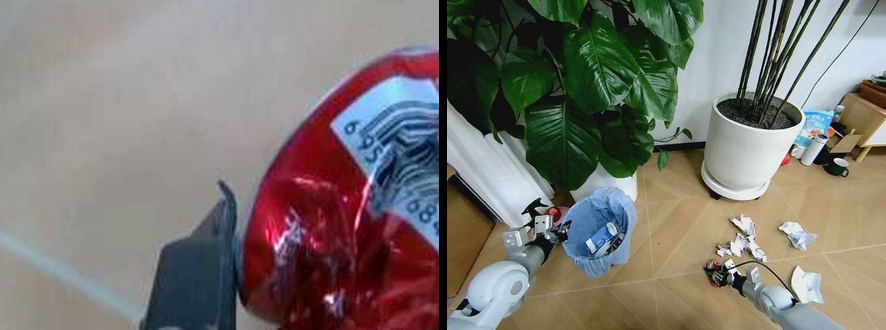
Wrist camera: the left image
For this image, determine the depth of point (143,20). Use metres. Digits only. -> 0.231
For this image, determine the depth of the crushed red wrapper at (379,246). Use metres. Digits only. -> 0.102
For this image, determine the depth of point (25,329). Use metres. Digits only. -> 0.180
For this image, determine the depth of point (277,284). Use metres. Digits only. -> 0.107
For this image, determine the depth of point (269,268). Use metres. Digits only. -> 0.108
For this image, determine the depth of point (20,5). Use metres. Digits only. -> 0.267
